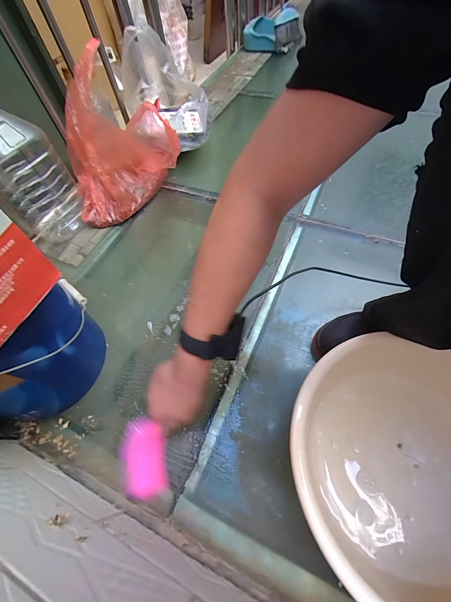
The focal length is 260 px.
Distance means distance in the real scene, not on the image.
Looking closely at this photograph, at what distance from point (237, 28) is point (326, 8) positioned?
5.845 ft

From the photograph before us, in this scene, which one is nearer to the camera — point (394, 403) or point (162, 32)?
point (394, 403)

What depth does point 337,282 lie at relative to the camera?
605 millimetres

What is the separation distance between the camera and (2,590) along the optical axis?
184 mm

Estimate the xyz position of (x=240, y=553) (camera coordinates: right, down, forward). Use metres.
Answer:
(0.021, 0.361, 0.376)

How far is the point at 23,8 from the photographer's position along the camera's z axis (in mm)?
628

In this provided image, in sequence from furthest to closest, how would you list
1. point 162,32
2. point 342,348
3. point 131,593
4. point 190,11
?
point 190,11 → point 162,32 → point 342,348 → point 131,593

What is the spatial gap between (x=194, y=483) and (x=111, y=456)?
151 millimetres

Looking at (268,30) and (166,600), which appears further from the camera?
(268,30)

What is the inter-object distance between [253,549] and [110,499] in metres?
0.229

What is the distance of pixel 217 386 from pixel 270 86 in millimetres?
1341

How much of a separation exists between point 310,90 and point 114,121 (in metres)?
1.044

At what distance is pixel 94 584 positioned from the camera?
23.1cm

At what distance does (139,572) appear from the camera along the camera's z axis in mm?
275

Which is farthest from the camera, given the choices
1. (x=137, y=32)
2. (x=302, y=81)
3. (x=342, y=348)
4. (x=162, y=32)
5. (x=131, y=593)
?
(x=162, y=32)

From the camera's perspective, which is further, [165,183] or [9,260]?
[165,183]

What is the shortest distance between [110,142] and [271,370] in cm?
68.1

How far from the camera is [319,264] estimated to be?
629mm

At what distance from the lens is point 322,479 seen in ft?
1.284

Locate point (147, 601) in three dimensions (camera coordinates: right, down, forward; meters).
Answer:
(-0.071, 0.274, 0.240)

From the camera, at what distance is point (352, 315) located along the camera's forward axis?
503mm

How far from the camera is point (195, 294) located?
30.5 cm

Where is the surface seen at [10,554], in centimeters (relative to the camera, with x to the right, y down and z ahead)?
(-17.8, 21.0, 21.8)
